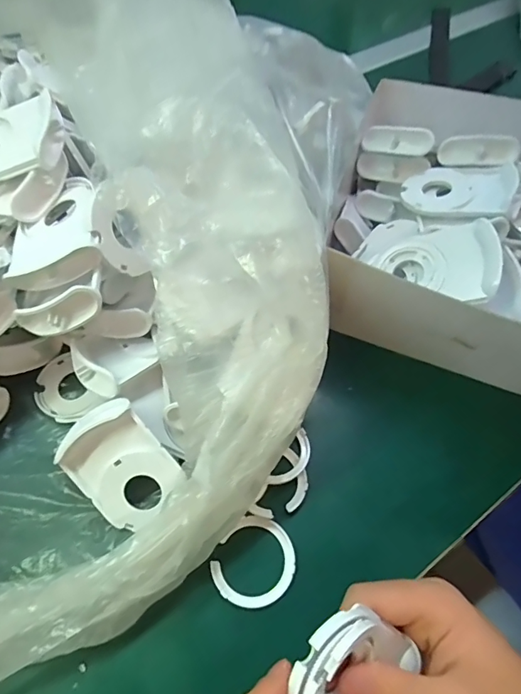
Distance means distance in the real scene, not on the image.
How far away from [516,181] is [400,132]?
9.7 cm

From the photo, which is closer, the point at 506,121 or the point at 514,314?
the point at 514,314

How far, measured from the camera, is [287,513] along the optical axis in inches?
11.70

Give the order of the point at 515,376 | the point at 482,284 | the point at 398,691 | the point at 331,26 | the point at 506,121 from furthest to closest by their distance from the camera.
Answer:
the point at 331,26, the point at 506,121, the point at 515,376, the point at 482,284, the point at 398,691

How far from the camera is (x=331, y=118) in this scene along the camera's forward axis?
1.124 ft

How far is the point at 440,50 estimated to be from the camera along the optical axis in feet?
2.019

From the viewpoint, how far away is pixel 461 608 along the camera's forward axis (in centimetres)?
22.5

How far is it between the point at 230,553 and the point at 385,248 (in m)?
0.237

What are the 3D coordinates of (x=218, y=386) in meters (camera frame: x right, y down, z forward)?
(-0.024, 0.023, 0.264)

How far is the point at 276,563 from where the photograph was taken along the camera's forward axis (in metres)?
0.283

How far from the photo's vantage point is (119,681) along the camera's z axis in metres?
0.248

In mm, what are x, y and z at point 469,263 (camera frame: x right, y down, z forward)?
(138, -55, 302)

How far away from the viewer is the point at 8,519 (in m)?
0.290

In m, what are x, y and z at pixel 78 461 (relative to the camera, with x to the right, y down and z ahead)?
(-0.112, 0.070, 0.281)

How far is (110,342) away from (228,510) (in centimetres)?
14.0

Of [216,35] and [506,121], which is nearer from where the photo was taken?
[216,35]

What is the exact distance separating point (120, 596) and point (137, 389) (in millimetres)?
117

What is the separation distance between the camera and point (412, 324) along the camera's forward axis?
326mm

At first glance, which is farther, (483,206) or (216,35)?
(483,206)

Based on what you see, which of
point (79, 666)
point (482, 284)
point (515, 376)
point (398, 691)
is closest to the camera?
point (398, 691)

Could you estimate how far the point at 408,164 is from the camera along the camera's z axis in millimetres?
371

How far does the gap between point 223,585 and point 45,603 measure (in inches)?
3.82

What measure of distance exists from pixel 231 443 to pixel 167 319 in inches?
3.12
